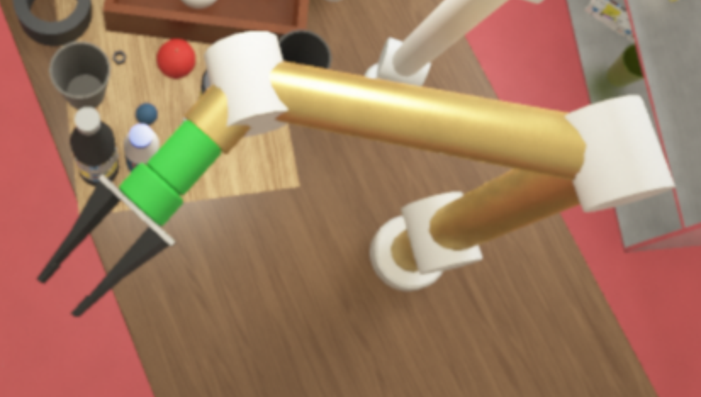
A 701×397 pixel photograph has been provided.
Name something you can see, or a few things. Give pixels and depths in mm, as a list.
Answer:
- bottle (140, 146): 1133 mm

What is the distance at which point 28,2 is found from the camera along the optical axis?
1255 mm

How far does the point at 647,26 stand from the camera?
6.814ft

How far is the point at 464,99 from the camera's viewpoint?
0.865 meters

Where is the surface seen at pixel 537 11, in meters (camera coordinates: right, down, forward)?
(0.470, -0.481, 2.328)

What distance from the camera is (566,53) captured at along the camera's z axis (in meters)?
2.316

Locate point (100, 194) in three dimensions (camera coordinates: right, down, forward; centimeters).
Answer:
(-25.4, -0.3, 87.4)

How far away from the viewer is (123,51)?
1.291 m

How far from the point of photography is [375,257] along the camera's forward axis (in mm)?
1282

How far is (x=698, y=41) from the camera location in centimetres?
209.4

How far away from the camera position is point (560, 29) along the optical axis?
2329mm
